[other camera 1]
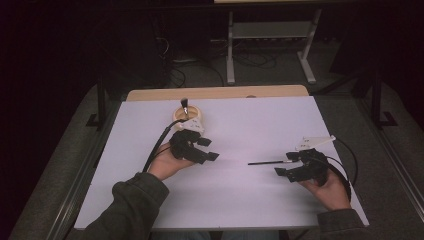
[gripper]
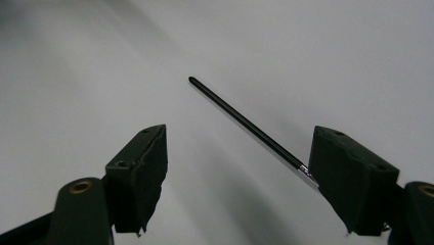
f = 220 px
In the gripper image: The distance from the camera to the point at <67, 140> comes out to 181 mm.
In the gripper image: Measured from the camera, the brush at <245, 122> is 169 mm away.
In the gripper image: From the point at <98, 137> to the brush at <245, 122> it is 119 mm.
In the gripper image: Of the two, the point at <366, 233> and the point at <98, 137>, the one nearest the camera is the point at <366, 233>.
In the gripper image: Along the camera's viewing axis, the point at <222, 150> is 162 mm out.
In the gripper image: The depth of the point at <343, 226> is 132 mm.
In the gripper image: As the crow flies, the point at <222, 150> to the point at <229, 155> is 7 mm.
